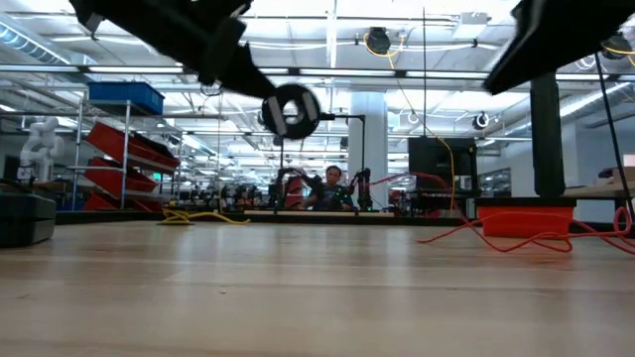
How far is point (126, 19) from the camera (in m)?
0.32
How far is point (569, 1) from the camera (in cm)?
23.1
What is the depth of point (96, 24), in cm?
33.7
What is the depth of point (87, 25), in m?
0.32
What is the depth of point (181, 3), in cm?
33.1
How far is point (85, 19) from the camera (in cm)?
31.4
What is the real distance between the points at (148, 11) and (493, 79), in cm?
33.3
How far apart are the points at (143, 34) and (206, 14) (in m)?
0.07
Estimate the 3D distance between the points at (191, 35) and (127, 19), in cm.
6.1
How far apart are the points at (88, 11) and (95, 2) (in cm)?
1.1
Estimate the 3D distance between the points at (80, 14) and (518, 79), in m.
0.41
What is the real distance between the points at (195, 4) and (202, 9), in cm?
0.8
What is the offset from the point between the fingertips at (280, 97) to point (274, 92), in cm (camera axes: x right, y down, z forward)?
-0.6, -0.4, -1.0
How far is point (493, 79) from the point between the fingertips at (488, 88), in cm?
2.1
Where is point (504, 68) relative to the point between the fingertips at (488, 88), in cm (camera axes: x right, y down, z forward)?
-0.1, -0.9, -2.8
